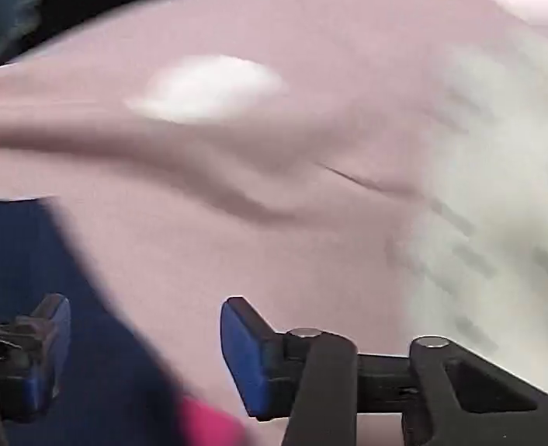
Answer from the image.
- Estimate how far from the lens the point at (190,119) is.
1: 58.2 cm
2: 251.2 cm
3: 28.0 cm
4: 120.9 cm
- 3
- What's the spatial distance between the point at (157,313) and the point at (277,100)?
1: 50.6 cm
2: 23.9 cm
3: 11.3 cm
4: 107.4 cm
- 3
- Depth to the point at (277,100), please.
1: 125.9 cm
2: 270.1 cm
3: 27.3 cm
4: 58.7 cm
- 3
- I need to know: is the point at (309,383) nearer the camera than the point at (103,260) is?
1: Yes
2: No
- 1
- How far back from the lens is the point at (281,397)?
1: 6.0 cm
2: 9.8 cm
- 2
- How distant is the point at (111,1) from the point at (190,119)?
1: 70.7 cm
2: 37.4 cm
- 1
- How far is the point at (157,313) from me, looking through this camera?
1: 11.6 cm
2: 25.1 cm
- 2
